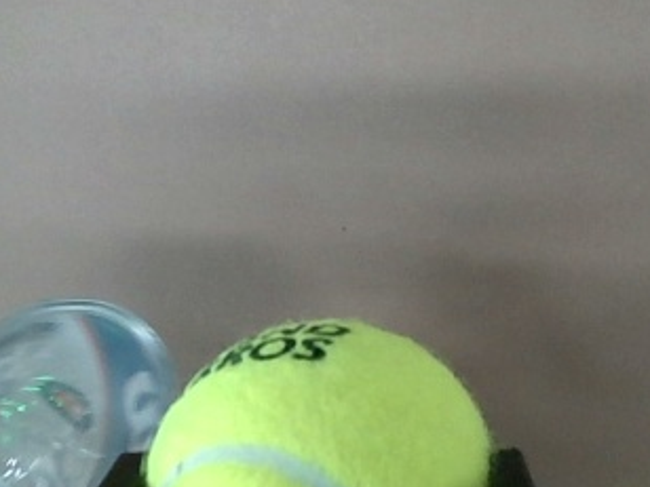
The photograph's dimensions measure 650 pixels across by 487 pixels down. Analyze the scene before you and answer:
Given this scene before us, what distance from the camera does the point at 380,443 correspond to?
13.0cm

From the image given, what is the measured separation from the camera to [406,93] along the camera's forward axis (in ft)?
1.46

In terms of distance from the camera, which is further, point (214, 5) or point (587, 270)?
point (214, 5)

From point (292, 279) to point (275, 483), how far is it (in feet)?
1.24

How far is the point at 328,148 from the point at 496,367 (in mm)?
157

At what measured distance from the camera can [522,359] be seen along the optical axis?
1.457ft

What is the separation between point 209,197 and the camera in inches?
20.48

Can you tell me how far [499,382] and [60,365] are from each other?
0.25m

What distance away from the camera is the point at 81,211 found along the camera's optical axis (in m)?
0.57

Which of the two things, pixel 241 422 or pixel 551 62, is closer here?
pixel 241 422

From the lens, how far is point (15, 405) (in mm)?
286

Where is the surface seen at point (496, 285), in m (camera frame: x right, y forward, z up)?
(0.094, 0.442, -0.023)

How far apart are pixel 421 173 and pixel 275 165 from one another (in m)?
0.09

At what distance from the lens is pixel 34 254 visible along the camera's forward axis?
1.982 ft

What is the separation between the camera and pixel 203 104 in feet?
1.67

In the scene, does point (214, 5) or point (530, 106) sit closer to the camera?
point (530, 106)

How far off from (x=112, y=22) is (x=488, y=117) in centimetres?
25.8

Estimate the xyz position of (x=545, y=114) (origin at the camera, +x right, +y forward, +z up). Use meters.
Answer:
(0.113, 0.409, 0.066)

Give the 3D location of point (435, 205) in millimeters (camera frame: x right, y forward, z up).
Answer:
(62, 450, 21)

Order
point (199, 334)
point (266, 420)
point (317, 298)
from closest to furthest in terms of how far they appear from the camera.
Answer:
point (266, 420), point (317, 298), point (199, 334)

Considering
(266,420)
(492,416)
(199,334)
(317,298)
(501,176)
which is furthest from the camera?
(199,334)

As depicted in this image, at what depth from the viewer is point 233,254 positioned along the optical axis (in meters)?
0.52

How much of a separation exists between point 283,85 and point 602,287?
21.3cm
